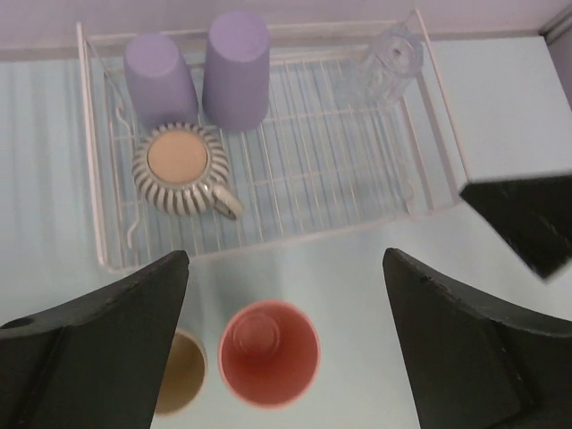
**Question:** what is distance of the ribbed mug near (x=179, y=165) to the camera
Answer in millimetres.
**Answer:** Its depth is about 351 millimetres.

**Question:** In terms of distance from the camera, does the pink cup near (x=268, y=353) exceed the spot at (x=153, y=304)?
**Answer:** Yes

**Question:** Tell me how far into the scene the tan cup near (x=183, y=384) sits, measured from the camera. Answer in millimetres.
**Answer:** Depth: 379 millimetres.

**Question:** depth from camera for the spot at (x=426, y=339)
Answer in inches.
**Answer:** I'd say 4.1 inches.

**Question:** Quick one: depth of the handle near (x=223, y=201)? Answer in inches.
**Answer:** Somewhere near 14.6 inches.

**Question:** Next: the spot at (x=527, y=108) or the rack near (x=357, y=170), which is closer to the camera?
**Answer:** The rack near (x=357, y=170), by the look of it.

